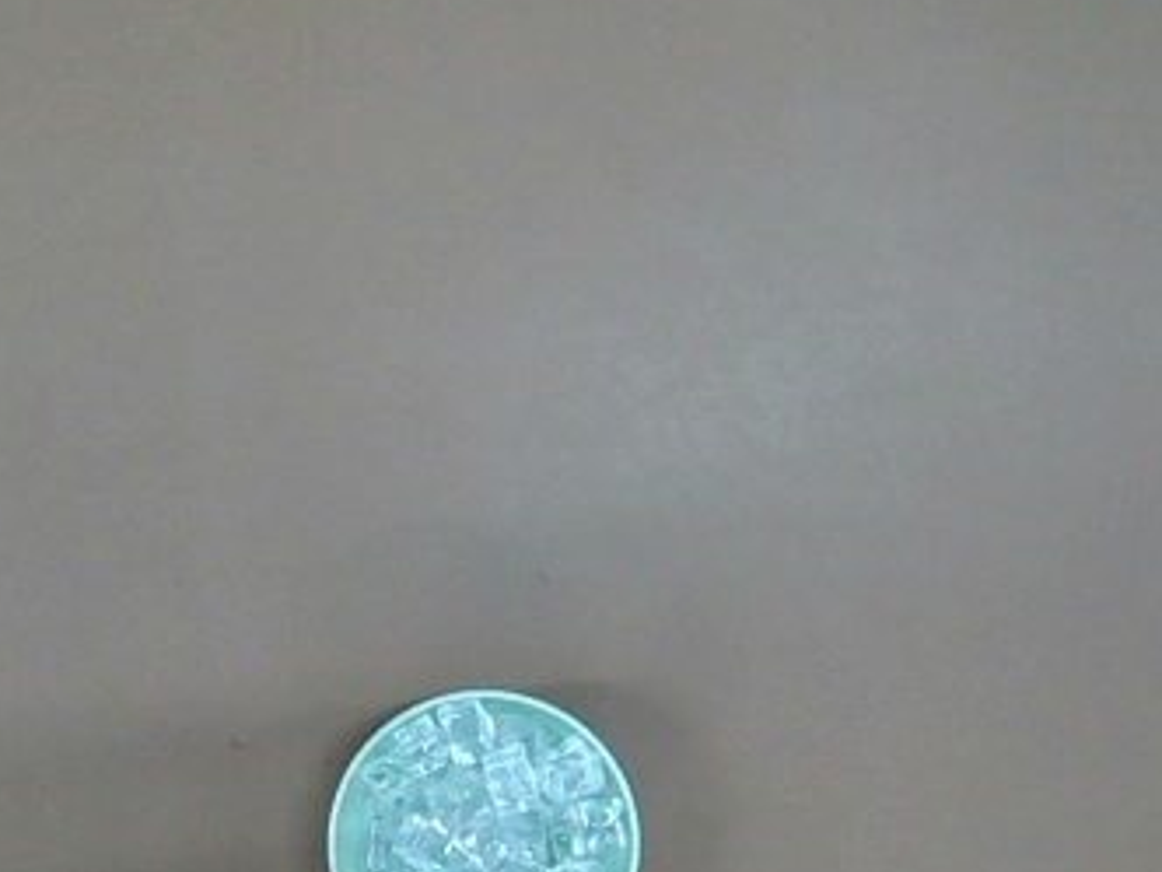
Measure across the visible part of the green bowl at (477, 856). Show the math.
Real size: about 13.4 cm
Opposite edges: (330, 843), (638, 843)
Size in the image = 638 - 330 = 308 px
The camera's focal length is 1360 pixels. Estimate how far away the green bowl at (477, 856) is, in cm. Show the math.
Depth = focal length * real size / size in the image = 1360 * 13.4 / 308 = 59.2 cm
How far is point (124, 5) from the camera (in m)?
0.619
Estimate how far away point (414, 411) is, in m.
0.629
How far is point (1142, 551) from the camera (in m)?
0.637
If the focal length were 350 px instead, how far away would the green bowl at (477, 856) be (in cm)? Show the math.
Depth = focal length * real size / size in the image = 350 * 13.4 / 308 = 15.2 cm
